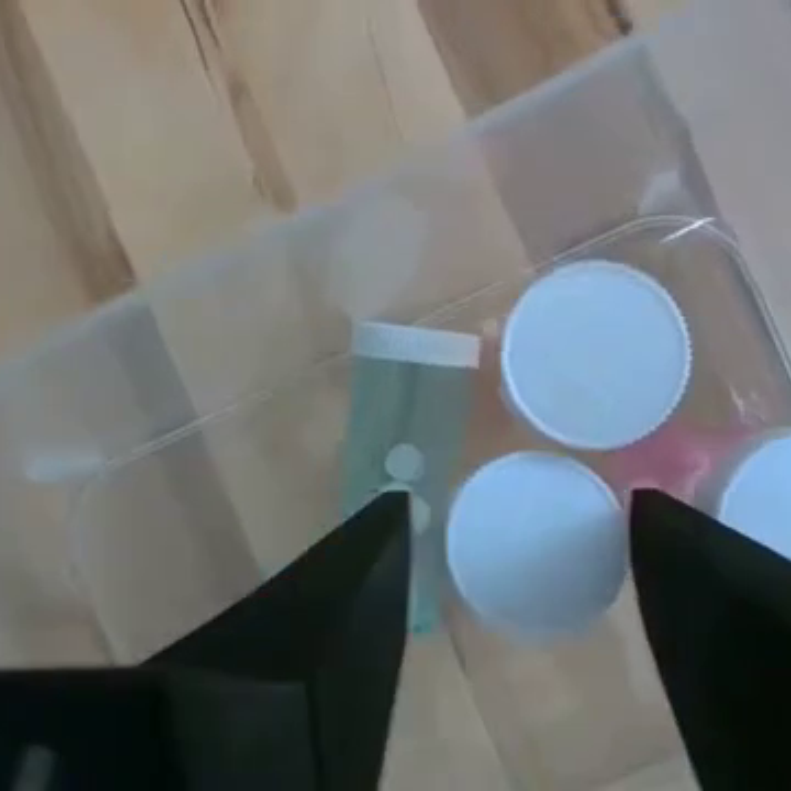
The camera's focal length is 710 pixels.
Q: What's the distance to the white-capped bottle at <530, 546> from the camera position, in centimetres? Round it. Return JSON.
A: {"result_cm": 10}
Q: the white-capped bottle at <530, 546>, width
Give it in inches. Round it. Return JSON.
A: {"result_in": 1}
